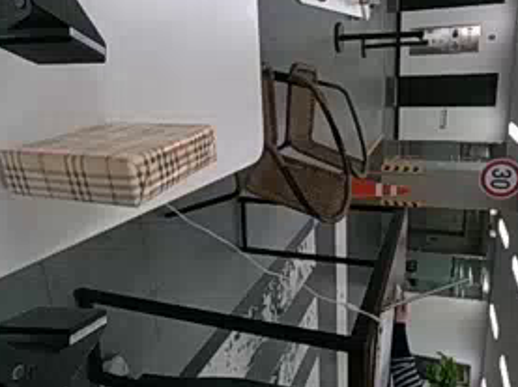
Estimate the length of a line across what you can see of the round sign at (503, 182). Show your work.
True size ≈ 43.6 cm
Opposite edges: (503, 159), (503, 199)
Size in pixels = 199 − 159 = 40 px
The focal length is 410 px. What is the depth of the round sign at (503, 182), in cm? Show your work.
Depth = focal length × true size / size in pixels = 410 × 43.6 / 40 = 446.9 cm
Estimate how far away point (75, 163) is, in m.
0.24
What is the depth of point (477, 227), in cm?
1021.7
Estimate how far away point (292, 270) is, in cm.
337.8
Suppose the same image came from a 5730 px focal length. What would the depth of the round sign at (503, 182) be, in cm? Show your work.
Depth = focal length × true size / size in pixels = 5730 × 43.6 / 40 = 6245.7 cm
